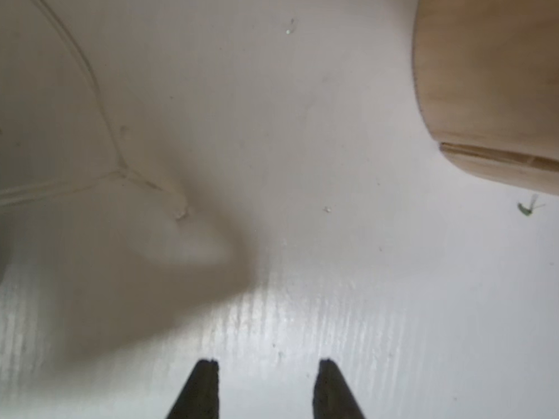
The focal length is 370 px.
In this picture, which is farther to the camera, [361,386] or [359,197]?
[361,386]

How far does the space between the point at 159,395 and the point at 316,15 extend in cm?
11.5

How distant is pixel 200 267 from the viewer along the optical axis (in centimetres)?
11.1

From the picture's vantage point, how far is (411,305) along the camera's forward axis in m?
0.145

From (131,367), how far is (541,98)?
0.127m

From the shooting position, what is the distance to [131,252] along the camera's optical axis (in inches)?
4.00

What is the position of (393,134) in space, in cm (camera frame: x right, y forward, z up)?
(3.8, 12.3, 2.3)

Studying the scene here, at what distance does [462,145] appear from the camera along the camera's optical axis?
0.121 meters

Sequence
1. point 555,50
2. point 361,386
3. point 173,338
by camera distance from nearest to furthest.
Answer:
point 555,50, point 173,338, point 361,386

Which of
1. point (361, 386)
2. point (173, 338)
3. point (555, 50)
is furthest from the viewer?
point (361, 386)

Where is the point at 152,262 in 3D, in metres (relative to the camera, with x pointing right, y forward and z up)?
(-0.036, 0.105, -0.014)

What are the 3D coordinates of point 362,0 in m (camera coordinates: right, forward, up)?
(0.025, 0.106, 0.059)

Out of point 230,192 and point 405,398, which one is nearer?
point 230,192

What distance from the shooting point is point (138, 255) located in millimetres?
103

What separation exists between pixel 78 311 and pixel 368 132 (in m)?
0.097

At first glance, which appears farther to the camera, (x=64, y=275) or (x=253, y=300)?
(x=253, y=300)

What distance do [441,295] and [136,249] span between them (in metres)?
0.113

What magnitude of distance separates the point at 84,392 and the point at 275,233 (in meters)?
0.067

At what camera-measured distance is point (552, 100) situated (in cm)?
8.7

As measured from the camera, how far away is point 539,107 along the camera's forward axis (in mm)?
90

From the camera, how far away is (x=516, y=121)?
0.321 feet

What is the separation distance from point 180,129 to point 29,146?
0.035 metres

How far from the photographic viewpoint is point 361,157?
0.120 meters
